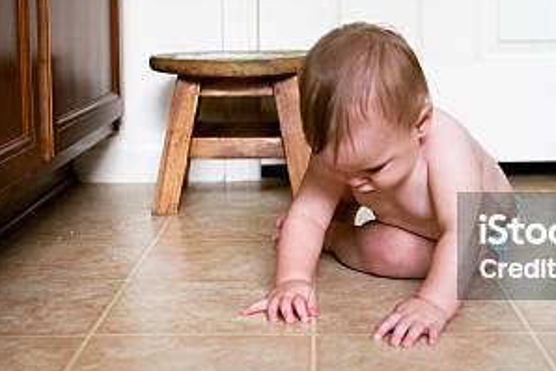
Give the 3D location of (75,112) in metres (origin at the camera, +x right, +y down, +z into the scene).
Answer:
(-0.33, -0.12, 1.83)

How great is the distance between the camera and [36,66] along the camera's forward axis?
5.08 feet

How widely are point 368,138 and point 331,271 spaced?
37 centimetres

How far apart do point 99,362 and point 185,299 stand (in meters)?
0.26

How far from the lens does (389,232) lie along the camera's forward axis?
1.52 meters

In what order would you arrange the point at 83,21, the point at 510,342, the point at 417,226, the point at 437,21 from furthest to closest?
the point at 437,21 → the point at 83,21 → the point at 417,226 → the point at 510,342

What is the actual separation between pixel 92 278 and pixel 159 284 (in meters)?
0.11

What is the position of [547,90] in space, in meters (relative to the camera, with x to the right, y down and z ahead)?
(0.57, -0.20, 2.31)

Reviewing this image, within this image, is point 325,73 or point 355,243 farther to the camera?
point 355,243

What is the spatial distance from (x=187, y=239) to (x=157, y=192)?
0.23 m

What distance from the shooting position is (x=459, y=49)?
2.29m

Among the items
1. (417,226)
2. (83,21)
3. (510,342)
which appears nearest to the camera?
(510,342)

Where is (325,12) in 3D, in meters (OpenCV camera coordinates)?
(0.10, -0.36, 2.29)

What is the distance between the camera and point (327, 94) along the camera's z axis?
1246 millimetres

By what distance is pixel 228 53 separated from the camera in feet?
6.98

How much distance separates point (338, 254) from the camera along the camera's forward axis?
164 cm

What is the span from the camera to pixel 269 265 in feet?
5.30

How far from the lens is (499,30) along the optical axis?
2.29 meters

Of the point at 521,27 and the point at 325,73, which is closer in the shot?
the point at 325,73

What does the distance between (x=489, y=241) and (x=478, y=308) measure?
9.1 inches

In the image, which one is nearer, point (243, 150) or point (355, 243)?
point (355, 243)

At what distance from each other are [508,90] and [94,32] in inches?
34.5

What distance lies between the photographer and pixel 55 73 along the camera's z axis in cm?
167
